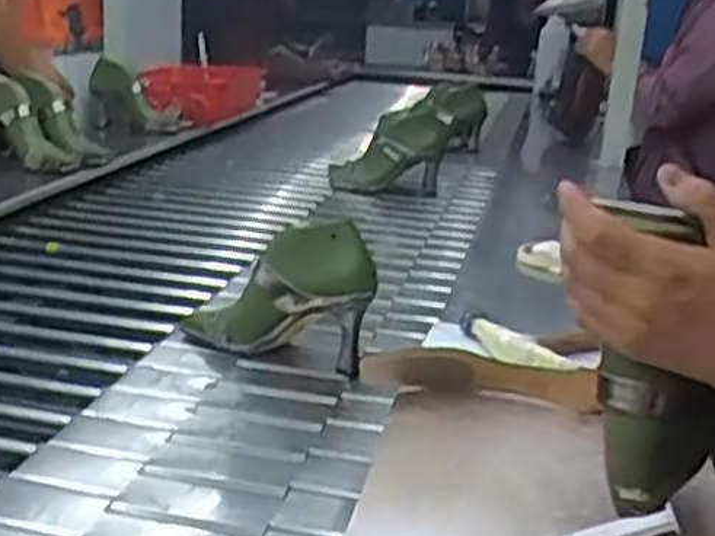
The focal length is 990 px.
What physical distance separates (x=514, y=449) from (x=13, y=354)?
555mm

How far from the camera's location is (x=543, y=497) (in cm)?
72.6

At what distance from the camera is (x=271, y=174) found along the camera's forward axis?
2.324 m

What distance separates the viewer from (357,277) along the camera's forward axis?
1.045m

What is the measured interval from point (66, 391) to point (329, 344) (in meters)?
0.292

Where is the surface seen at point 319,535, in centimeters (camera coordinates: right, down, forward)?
(-2.9, 20.3, 75.0)

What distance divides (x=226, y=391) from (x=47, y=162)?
0.931 metres

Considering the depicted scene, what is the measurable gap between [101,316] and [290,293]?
0.285 metres

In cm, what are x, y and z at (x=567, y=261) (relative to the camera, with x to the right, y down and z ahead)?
(12.3, -0.4, 59.3)

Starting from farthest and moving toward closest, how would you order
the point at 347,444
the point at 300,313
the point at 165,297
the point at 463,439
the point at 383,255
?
the point at 383,255 > the point at 165,297 > the point at 300,313 > the point at 347,444 > the point at 463,439

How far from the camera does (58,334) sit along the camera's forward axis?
1.110 metres

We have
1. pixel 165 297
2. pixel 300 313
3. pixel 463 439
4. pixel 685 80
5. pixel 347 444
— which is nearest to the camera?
pixel 463 439

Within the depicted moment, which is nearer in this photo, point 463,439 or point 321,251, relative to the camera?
point 463,439

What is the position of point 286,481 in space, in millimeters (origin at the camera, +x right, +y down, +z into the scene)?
(-60, 179, 825)

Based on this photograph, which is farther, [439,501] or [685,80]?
[685,80]

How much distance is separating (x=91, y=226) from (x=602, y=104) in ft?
4.667

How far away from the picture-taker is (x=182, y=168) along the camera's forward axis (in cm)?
213.7

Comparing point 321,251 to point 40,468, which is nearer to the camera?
point 40,468

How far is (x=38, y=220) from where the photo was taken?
1563 millimetres

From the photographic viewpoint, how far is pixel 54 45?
2388mm

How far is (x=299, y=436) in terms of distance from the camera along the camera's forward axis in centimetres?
91.0

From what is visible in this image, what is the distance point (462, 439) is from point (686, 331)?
0.279 meters

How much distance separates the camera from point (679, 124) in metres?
2.436
